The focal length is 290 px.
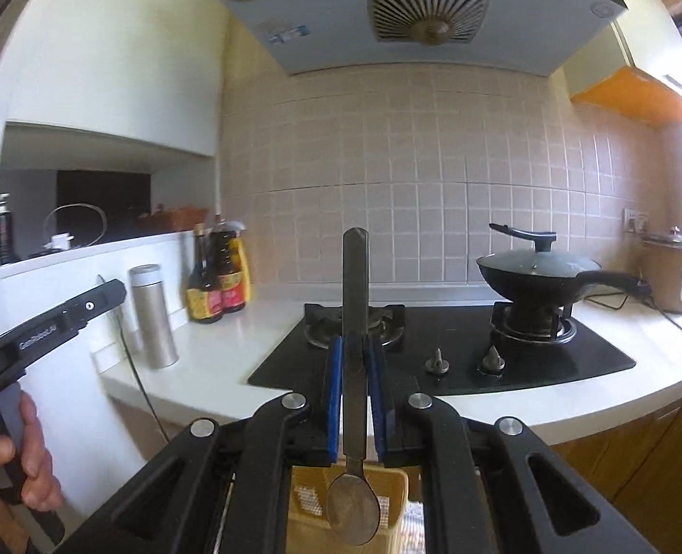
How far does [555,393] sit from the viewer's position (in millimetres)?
331

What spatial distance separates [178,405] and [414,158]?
0.84m

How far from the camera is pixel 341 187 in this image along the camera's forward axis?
2.798 feet

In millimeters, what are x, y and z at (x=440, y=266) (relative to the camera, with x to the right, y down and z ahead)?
(299, -32, 847)

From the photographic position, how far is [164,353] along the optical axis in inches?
18.75

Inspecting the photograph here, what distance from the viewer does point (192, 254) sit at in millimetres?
791

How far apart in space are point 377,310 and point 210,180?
2.317 ft

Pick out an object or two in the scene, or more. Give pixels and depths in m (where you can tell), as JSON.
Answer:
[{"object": "lidded black wok", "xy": [538, 274], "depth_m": 0.439}, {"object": "steel flask", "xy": [153, 317], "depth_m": 0.459}, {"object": "range hood", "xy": [419, 16]}, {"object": "black gas hob", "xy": [452, 350], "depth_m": 0.517}, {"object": "white counter", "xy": [214, 341], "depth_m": 0.625}, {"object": "rice cooker", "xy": [672, 279]}]

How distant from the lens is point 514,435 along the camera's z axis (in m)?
0.06

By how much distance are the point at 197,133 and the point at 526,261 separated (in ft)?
3.16

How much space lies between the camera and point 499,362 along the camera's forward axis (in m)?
0.41

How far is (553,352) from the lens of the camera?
1.452 feet

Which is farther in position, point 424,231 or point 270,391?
point 424,231

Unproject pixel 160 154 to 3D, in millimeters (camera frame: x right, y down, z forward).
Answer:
(-558, -370, 720)

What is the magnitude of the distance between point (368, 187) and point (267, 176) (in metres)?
0.33

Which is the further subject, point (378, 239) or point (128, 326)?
point (378, 239)

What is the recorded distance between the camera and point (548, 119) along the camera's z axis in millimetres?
672

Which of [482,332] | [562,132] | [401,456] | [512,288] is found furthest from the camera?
[562,132]
